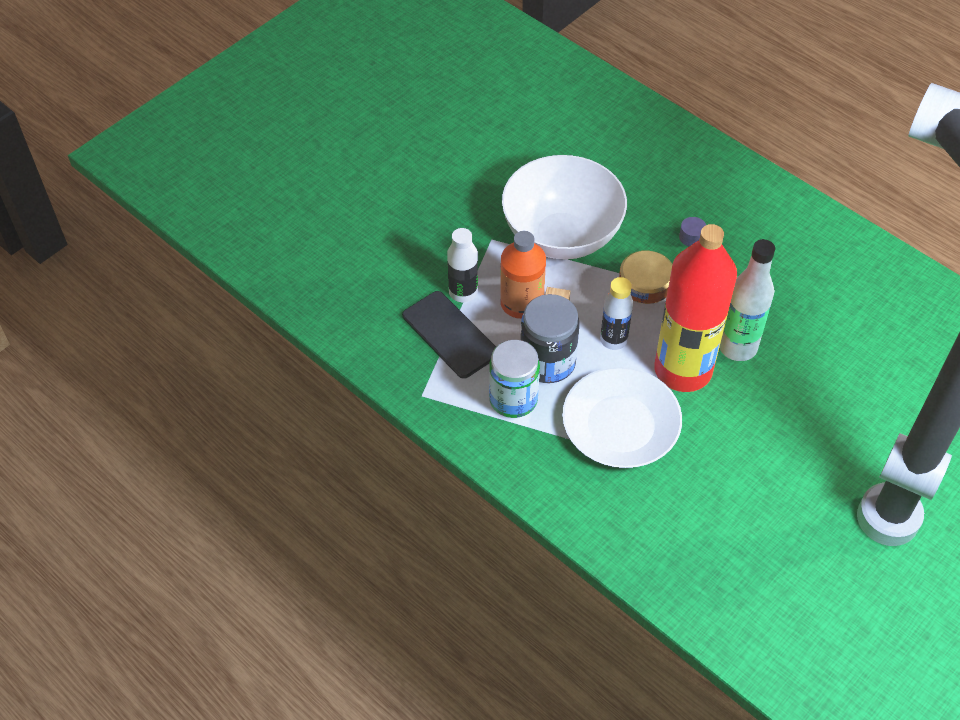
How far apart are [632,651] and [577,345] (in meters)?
0.753

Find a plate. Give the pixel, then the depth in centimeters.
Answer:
(622, 417), 193.9 centimeters

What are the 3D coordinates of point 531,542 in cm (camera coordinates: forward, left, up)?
(256.6, -10.0, -35.3)

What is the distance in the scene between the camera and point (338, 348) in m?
2.017

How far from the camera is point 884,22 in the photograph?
134.41 inches

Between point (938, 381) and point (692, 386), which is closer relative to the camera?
point (938, 381)

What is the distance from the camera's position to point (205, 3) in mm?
3467

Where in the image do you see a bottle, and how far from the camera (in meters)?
(617, 314), 1.940 meters

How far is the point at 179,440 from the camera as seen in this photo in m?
2.701

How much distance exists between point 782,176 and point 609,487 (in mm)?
675

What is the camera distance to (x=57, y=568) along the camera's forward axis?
8.328ft

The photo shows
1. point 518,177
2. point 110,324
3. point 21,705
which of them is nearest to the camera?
point 518,177

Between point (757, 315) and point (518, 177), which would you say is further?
point (518, 177)

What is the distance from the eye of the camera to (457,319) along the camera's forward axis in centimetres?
203.7

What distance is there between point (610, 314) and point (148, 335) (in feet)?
4.202

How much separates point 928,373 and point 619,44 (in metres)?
1.641

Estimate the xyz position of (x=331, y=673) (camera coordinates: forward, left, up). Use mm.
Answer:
(2416, 270, -571)

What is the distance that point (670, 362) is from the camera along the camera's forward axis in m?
1.925

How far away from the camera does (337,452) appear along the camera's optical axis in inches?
105.66
